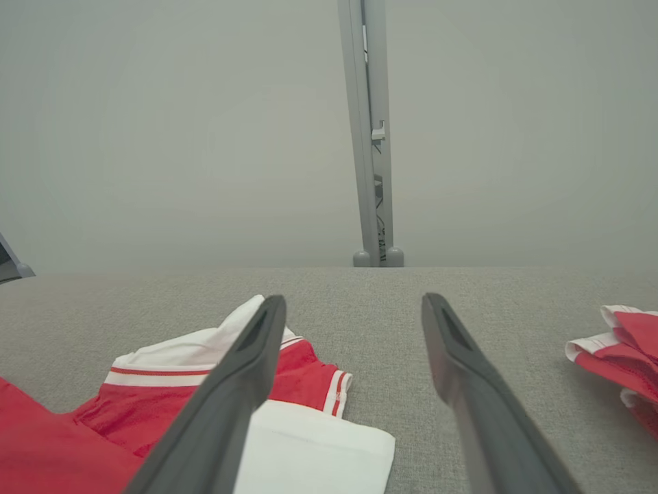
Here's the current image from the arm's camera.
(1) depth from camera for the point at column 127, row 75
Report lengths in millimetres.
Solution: about 677 mm
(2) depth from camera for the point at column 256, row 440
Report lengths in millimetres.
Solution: about 214 mm
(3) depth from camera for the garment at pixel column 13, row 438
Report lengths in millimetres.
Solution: about 225 mm
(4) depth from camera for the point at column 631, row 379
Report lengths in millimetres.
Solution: about 186 mm
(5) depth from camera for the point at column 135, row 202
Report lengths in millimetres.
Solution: about 809 mm
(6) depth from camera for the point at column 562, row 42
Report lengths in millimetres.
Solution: about 514 mm
